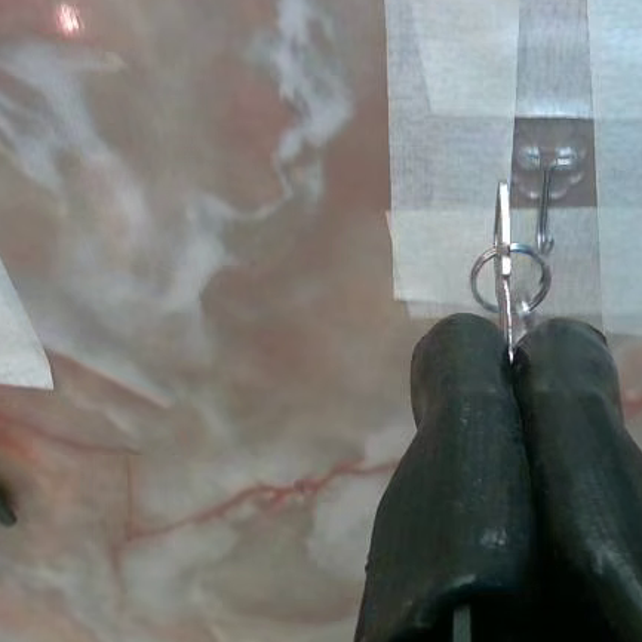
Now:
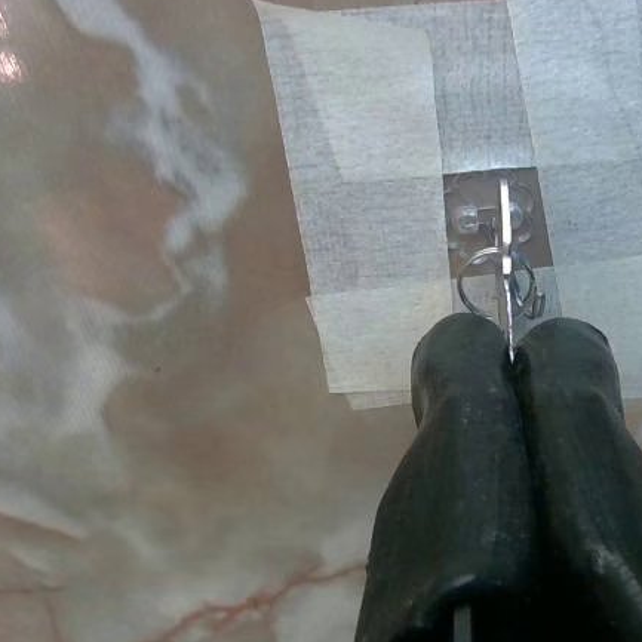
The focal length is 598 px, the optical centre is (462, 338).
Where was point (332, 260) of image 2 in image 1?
[413, 181]
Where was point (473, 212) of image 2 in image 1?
[536, 152]
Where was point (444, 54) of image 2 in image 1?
[528, 14]
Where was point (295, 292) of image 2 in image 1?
[378, 206]
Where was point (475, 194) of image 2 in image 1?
[539, 137]
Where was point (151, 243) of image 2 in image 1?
[266, 151]
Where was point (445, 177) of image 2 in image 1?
[516, 119]
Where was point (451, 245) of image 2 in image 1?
[514, 179]
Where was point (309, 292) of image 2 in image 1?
[389, 208]
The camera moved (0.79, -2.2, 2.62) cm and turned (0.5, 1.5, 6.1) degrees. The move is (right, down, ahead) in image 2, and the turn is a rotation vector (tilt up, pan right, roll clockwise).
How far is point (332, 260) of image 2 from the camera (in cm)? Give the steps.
In image 1: (413, 181)
Lens distortion: small
With the camera's turn undone = (413, 181) rotated by (-0.5, -1.5, -6.1) degrees = (381, 193)
Shift in y = 193 − 260 = -67 px
Pixels from centre = 193 − 338 = -145 px
Depth = (focal length × move down − pixels from centre × move ahead) / shift = (598 × (-2.2) − (-145) × 2.62) / (-67) = (-1315.6 − (-379.9)) / (-67) = -935.7 / (-67) = 14.0 cm
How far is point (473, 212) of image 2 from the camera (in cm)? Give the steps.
In image 1: (536, 152)
Lens distortion: small
With the camera's turn undone = (536, 152) rotated by (-0.5, -1.5, -6.1) degrees = (500, 152)
Shift in y = 152 − 212 = -60 px
Pixels from centre = 152 − 338 = -186 px
Depth = (focal length × move down − pixels from centre × move ahead) / shift = (598 × (-2.2) − (-186) × 2.62) / (-60) = (-1315.6 − (-487.32)) / (-60) = -828.28 / (-60) = 13.8 cm
